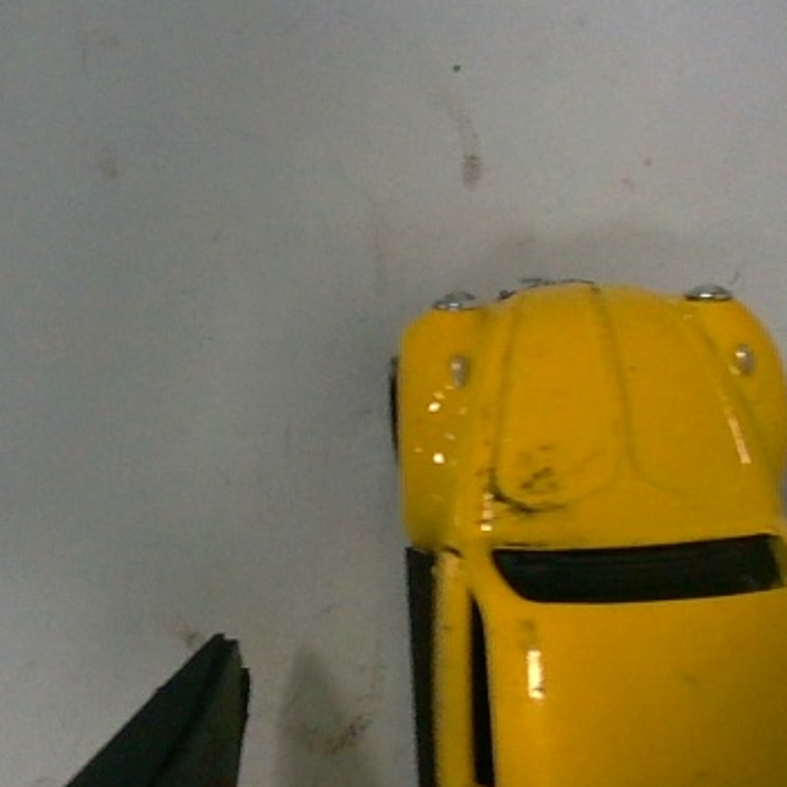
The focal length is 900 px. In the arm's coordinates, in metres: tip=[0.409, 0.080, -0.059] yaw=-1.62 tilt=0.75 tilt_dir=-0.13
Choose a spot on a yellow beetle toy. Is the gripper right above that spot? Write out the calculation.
Yellow beetle toy: pixel (635, 639)
Spot straight below the gripper: (480, 645)
Error right in the picture ~ 0.012 m
Error up in the picture ~ 0.001 m
Picture right, in the arm's axes = (cos(yaw), sin(yaw)) = (cos(-1.62), sin(-1.62)) = (-0.049, -0.999)
Picture up, in the arm's axes = (-sin(yaw), cos(yaw)) = (0.999, -0.049)
Move = error right * picture right + error up * picture up = 0.012 * (-0.049, -0.999) + 0.001 * (0.999, -0.049) = (0.000, -0.012) m
Goal = tip + move = (0.409, 0.080) + (0.000, -0.012) = (0.409, 0.068) m
Distance to move = sqrt(0.000**2 + (-0.012)**2) = 0.012 m
Lined up (within 0.02 m)? 0.012 < 0.02, so yes
